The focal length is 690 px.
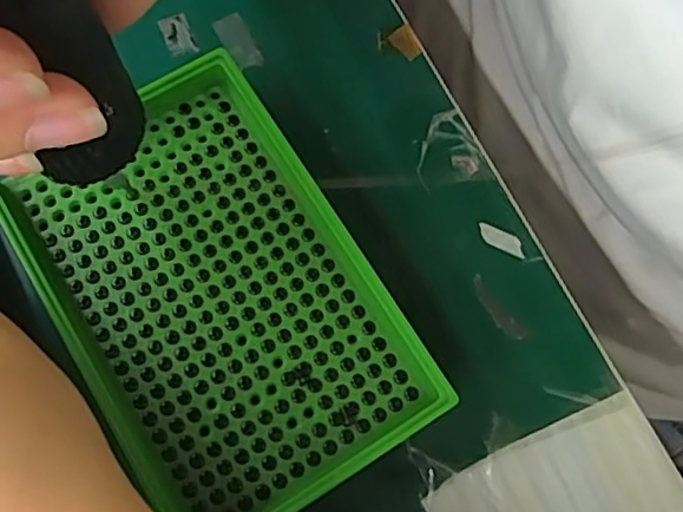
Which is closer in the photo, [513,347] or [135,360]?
[135,360]

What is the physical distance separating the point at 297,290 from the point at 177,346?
42mm

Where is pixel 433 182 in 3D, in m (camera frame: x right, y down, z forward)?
(0.033, -0.026, 0.250)

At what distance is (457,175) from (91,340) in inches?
5.41

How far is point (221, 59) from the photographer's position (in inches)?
9.03

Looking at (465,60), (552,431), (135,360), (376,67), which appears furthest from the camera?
(465,60)

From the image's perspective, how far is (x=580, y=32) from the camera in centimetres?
25.9

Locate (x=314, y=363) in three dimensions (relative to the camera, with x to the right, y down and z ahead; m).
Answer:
(-0.009, 0.034, 0.218)

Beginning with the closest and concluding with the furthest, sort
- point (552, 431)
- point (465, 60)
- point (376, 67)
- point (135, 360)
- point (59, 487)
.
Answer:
point (59, 487), point (135, 360), point (552, 431), point (376, 67), point (465, 60)

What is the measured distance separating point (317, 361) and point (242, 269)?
0.038 metres

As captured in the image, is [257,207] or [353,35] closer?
[257,207]

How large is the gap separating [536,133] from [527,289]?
11.1cm

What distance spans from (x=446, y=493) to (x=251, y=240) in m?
0.101

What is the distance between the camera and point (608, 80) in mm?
255

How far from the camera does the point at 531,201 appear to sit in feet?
1.155

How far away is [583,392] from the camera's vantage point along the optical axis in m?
0.238

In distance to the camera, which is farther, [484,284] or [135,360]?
[484,284]

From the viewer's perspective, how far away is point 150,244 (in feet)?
0.726

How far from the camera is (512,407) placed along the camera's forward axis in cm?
23.4

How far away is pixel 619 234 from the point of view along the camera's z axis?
1.055 feet

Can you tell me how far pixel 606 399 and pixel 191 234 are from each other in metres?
0.147

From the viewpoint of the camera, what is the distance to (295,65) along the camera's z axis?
0.847 feet

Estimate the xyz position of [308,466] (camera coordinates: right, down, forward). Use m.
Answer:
(-0.010, 0.063, 0.210)
